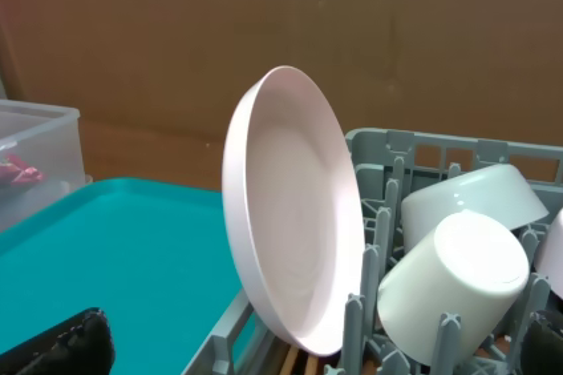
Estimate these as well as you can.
(1) For the white cup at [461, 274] to end up horizontally centred in the image, which way sideways does it need to move?
Solution: left
(2) Vertical direction only, in the image: which way is the white cup from the plate at [294, 214], up or down?
Solution: down
(3) If the white cup were picked up and set down at the plate at [294, 214], which way would it have moved across the image: left or right?
Solution: left
